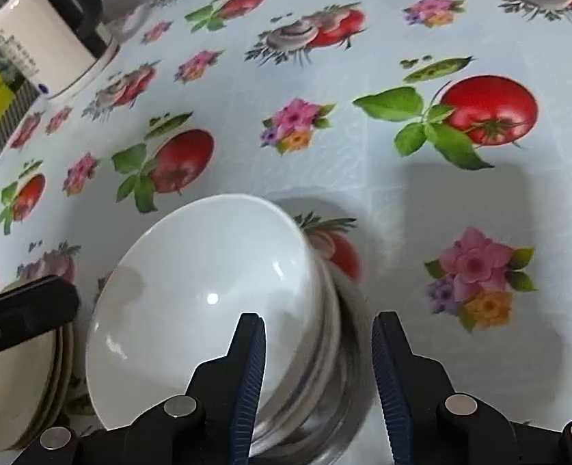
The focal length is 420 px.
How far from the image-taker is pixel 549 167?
209mm

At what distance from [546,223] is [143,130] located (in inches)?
14.08

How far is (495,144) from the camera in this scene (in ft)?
0.761

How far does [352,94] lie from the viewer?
0.303m

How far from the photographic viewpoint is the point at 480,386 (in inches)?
6.85

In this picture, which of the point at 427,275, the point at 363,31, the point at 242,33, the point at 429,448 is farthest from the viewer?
the point at 242,33

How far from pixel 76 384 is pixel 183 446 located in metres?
0.253

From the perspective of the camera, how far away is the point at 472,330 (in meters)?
0.189

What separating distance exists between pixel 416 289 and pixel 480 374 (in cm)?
5.7

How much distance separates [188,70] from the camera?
41.8cm

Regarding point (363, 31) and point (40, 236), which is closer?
point (363, 31)

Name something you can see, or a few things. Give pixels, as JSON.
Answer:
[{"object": "steel bowl", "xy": [316, 408]}]

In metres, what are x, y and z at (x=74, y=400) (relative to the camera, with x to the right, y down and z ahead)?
(-0.158, 0.125, 0.267)

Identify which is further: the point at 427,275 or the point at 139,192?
the point at 139,192

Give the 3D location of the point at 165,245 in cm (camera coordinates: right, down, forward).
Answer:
(-5.6, 0.6, 19.0)

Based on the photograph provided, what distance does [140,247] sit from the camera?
189 mm

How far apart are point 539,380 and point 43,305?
218 millimetres

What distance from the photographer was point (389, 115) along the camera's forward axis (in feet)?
0.910
